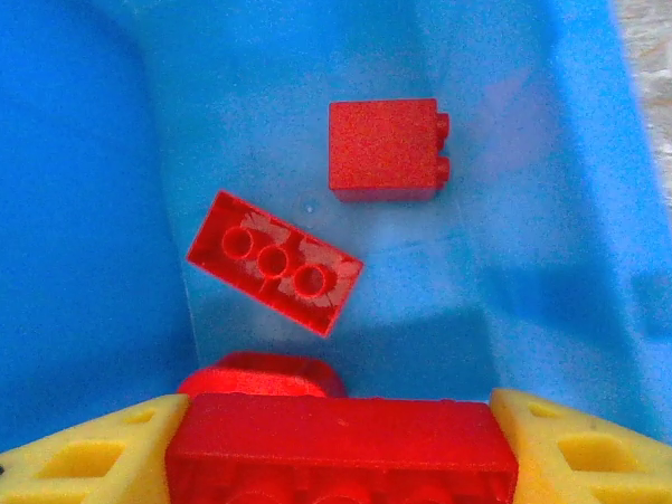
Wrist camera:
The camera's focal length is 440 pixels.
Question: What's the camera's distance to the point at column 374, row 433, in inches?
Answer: 3.0

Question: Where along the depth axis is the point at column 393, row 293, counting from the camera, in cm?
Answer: 18.5

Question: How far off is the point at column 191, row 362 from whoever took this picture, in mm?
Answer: 188

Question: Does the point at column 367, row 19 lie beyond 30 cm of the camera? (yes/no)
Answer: No

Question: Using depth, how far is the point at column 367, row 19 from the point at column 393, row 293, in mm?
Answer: 119

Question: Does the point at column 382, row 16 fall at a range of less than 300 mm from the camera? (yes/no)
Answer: Yes

